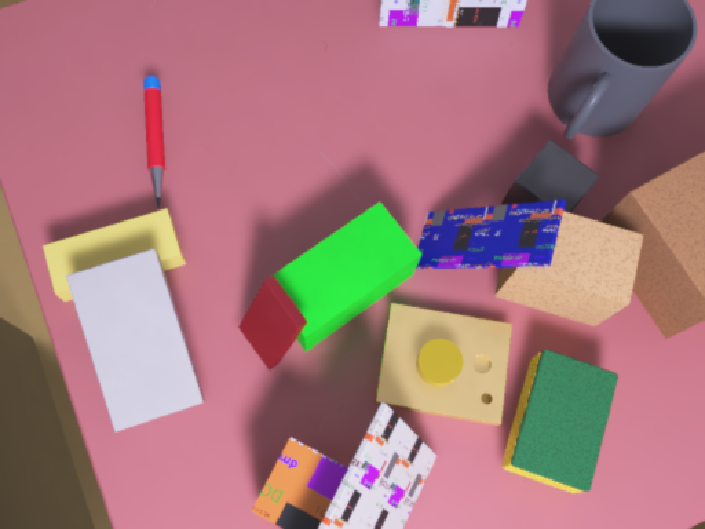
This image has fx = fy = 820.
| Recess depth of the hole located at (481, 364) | 0.5 cm |
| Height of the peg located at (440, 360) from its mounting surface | 1.6 cm |
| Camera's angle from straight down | 17° |
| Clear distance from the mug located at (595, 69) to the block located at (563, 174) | 1.1 cm |
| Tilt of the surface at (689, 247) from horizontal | 0° |
